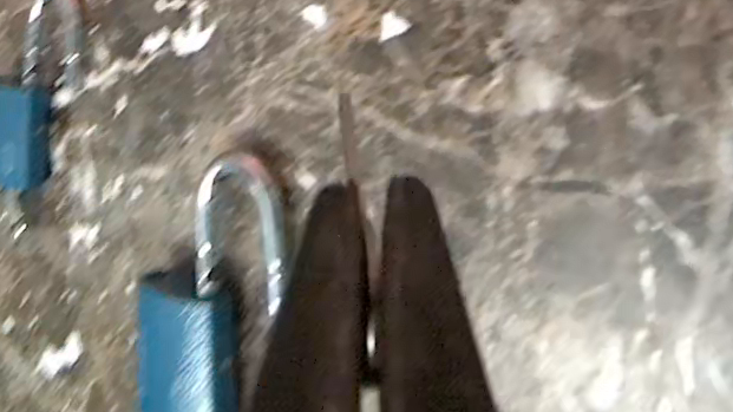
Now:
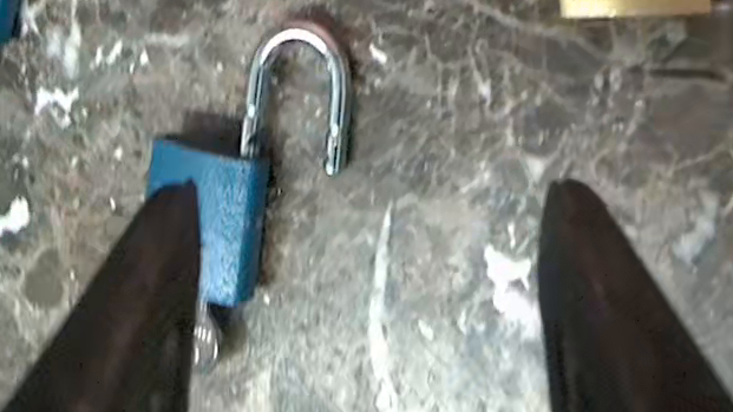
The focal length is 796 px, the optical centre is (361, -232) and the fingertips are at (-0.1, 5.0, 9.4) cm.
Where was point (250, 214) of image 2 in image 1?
[217, 356]
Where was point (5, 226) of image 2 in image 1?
[65, 359]
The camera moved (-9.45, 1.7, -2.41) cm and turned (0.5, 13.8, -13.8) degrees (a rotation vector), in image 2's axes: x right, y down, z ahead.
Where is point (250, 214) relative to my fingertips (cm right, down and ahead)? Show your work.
Match in image 1: (217, 356)
Lens distortion: small
Corrected for the turn = (217, 356) rotated by (-0.5, -13.8, 13.8) degrees = (-153, 346)
Parallax in x = -153 - 250 = -403 px
Pixels from centre = -153 - 361 = -514 px
Depth = (focal length × move right - pixels from centre × move ahead) / parallax = (796 × (-9.45) - (-514) × (-2.41)) / (-403) = (-7522.2 - 1238.74) / (-403) = -8760.94 / (-403) = 21.7 cm
Right of the camera ≈ -3.0 cm
Down from the camera ≈ 11.4 cm
From the fingertips = (right, down, depth) - fingertips = (-3.0, 11.4, 21.7) - (-0.1, 5.0, 9.4) = (-2.9, 6.4, 12.3) cm
Between the fingers? no
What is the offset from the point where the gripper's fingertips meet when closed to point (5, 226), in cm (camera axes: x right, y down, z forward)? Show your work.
Match in image 1: (65, 359)
Lens distortion: small
Corrected for the turn = (65, 359) rotated by (-0.5, -13.8, 13.8) degrees = (-348, 338)
Parallax in x = -348 - 5 = -353 px
Pixels from centre = -348 - 361 = -709 px
Depth = (focal length × move right - pixels from centre × move ahead) / parallax = (796 × (-9.45) - (-709) × (-2.41)) / (-353) = (-7522.2 - 1708.69) / (-353) = -9230.89 / (-353) = 26.1 cm
Right of the camera ≈ -11.7 cm
Down from the camera ≈ 14.0 cm
From the fingertips = (right, down, depth) - fingertips = (-11.7, 14.0, 26.1) - (-0.1, 5.0, 9.4) = (-11.6, 9.0, 16.7) cm
Between the fingers? no
